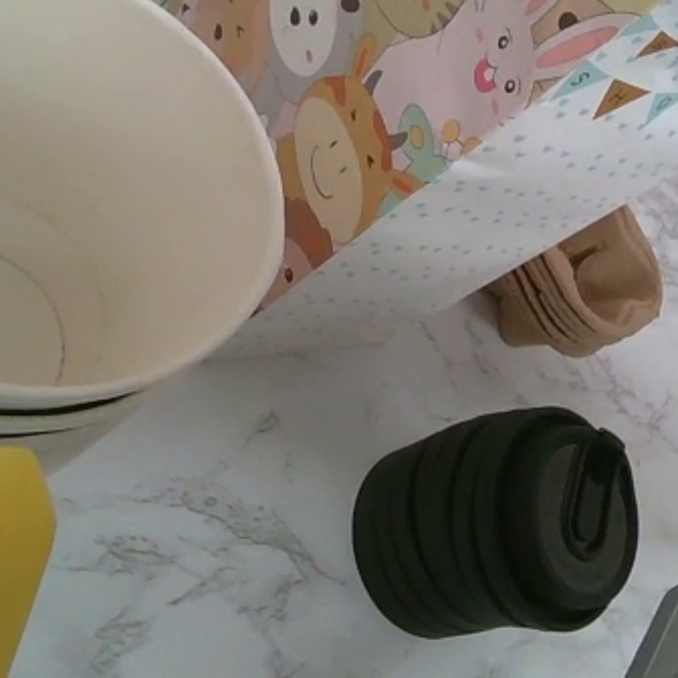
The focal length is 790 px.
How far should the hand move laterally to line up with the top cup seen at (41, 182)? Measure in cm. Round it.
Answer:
Left: 10 cm
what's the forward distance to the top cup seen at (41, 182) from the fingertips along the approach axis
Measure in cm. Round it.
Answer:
10 cm
